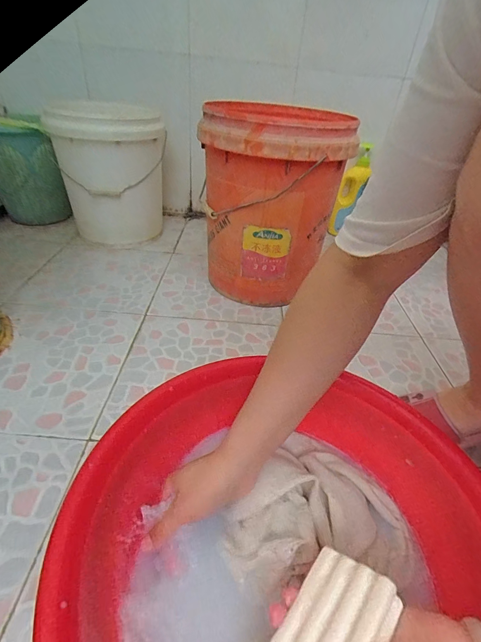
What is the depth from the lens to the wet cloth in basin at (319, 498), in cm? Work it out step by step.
Opposite edges: (227, 539), (413, 539)
True size parallel to the image plane ≈ 20.4 cm
Size in pixels = 413 − 227 = 186 px
Focal length ≈ 330 px
Depth = focal length × true size ÷ size in pixels = 330 × 20.4 ÷ 186 = 36.2 cm
